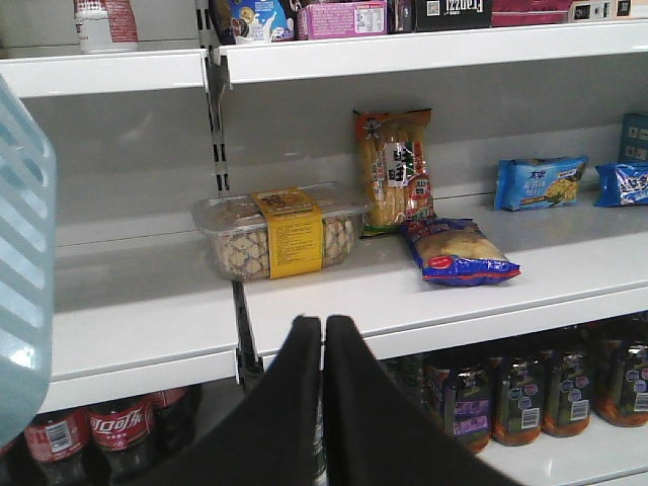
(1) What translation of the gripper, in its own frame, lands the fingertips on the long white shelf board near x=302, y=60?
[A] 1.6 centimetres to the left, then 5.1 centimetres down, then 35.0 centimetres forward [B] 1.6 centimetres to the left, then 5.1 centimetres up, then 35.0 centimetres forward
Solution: B
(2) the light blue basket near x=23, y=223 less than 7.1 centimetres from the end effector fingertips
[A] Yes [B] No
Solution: B
